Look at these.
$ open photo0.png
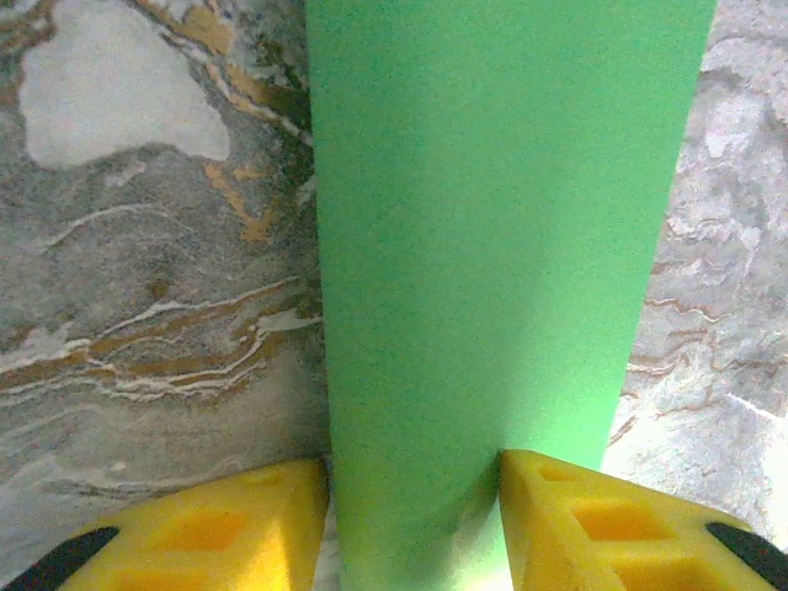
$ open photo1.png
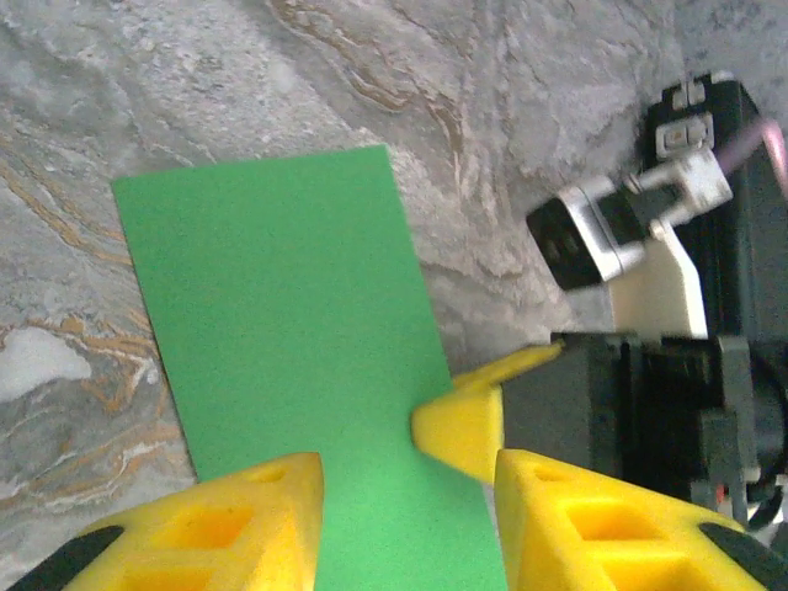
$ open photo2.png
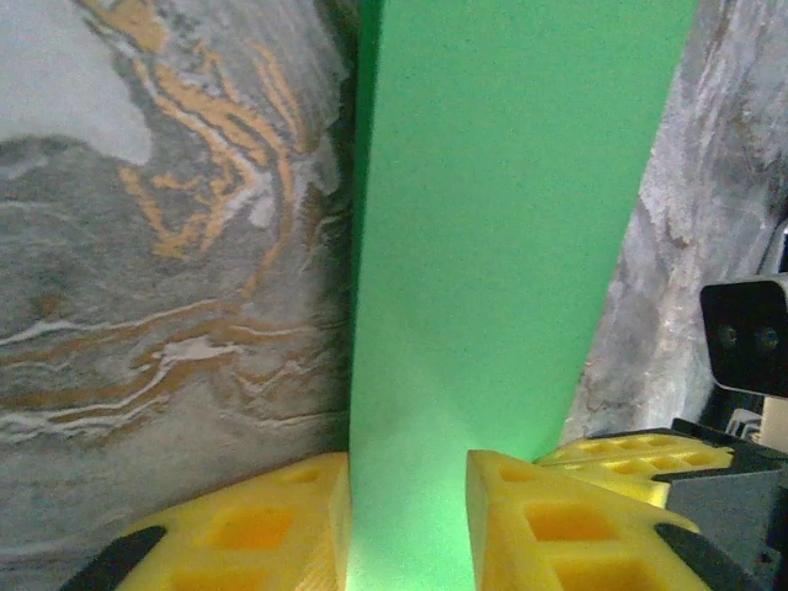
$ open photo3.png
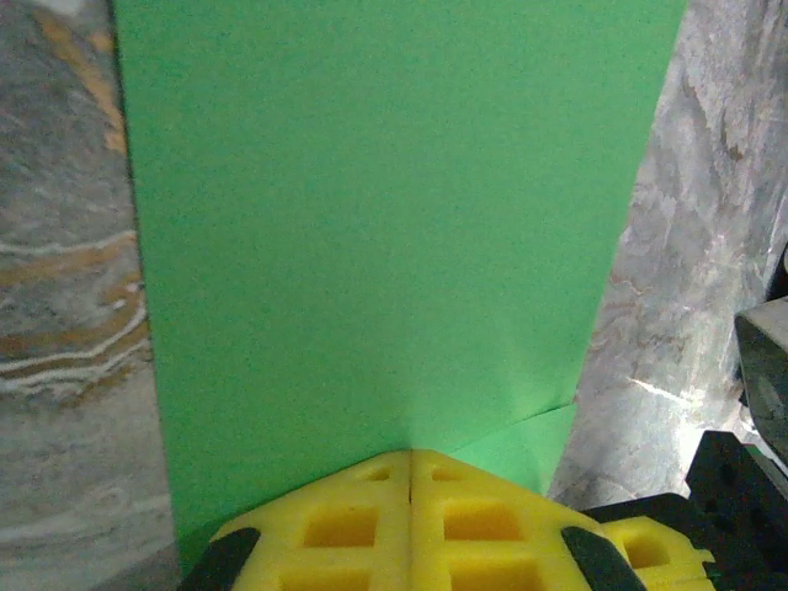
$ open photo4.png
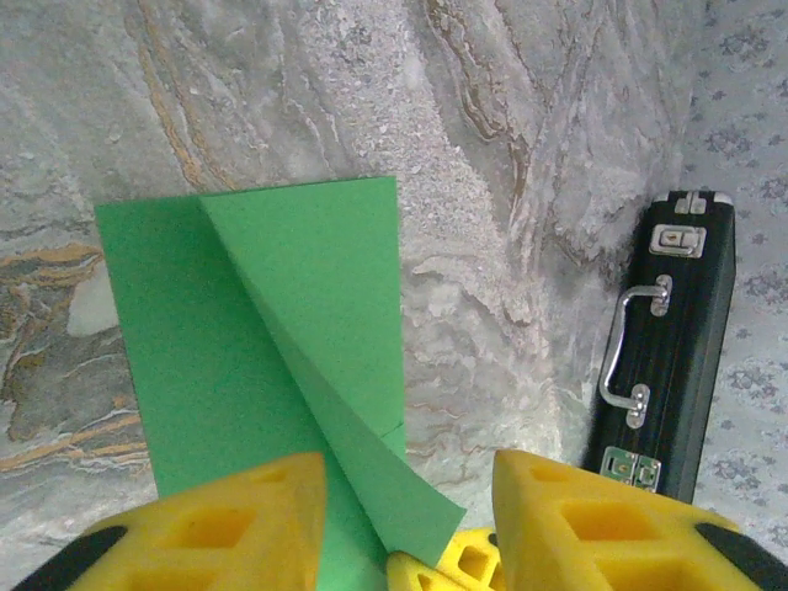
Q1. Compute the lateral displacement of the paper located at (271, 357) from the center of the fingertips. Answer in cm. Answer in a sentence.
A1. The left/right gap between the gripper fingers and the paper located at (271, 357) measures 4.0 cm to the left.

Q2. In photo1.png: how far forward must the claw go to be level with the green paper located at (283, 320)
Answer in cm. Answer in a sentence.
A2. Counting only the direction the gripper points, the green paper located at (283, 320) is ahead of the jaw tips by 7.7 cm.

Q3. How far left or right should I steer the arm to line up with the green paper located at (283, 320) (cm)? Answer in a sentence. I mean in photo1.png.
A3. The left-right offset of the green paper located at (283, 320) with respect to the end effector is 4.2 cm to the left.

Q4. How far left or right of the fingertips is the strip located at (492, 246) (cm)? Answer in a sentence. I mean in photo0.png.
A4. Taken left-right from the claw, the strip located at (492, 246) is located 1.4 cm to the right.

